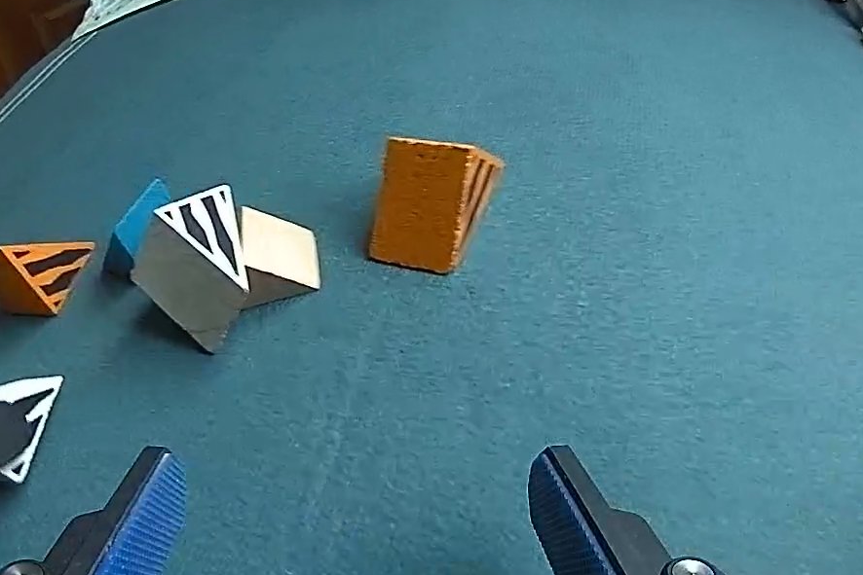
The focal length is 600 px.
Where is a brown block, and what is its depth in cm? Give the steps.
Position in the image: (435, 189)
Edge pixels: (423, 269), (447, 143)
Span in the image = √((447 − 423)² + (269 − 143)²) = 128 px
Real span ≈ 4.1 cm
Depth = focal length × real span ÷ span in the image = 600 × 4.1 ÷ 128 = 19.2 cm
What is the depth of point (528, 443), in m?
0.14
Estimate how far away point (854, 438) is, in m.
0.12
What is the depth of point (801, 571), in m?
0.10
